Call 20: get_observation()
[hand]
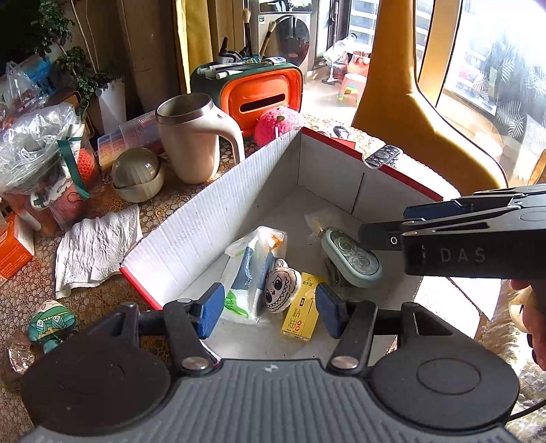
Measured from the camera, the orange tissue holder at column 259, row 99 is 42.1 centimetres away.
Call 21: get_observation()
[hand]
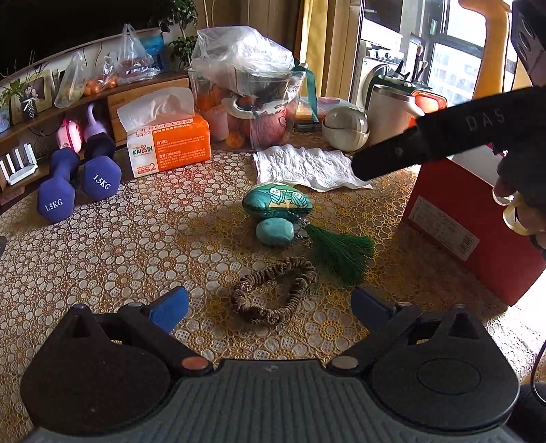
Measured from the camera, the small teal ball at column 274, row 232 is 25.2 centimetres away.
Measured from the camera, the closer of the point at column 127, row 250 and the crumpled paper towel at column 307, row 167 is the point at column 127, row 250.
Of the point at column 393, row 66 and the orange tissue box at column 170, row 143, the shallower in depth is the orange tissue box at column 170, row 143.
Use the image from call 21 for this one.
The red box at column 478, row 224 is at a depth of 21.7 centimetres.
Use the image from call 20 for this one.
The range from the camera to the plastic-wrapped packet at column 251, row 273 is 25.0 centimetres.
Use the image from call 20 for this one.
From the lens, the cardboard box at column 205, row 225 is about 26.7 centimetres away.
